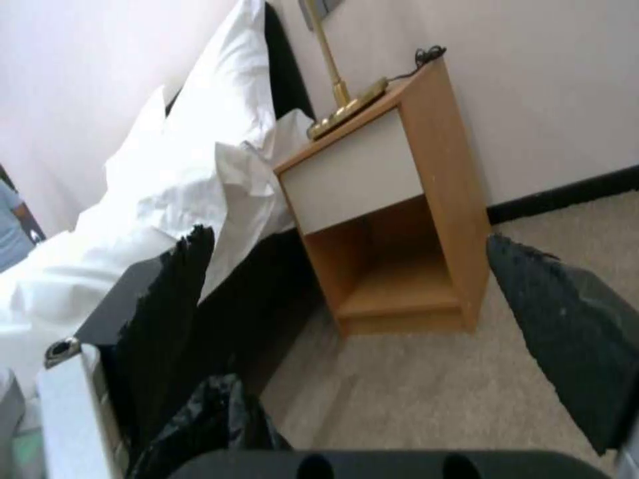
### Which sits in front relative to the camera, pixel (379, 271) or pixel (494, 100)? Answer in a sentence.
Measured from the camera, the closer of pixel (379, 271) and pixel (494, 100) is pixel (494, 100).

### Quick one: pixel (198, 174) or pixel (314, 356), which is farther out from the camera? Tell me briefly.
For pixel (314, 356) versus pixel (198, 174), the deeper object is pixel (314, 356).

### please estimate depth for pixel (56, 156)
Tell me briefly.
Pixel (56, 156) has a depth from the camera of 220.9 centimetres.

### If I'm looking through this camera, how far away is pixel (262, 378)? Tell me briefly.
The camera's distance to pixel (262, 378) comes out to 106.8 centimetres.

### what depth is pixel (274, 142) at
Tell me briefly.
Pixel (274, 142) lies at roughly 101.5 centimetres from the camera.

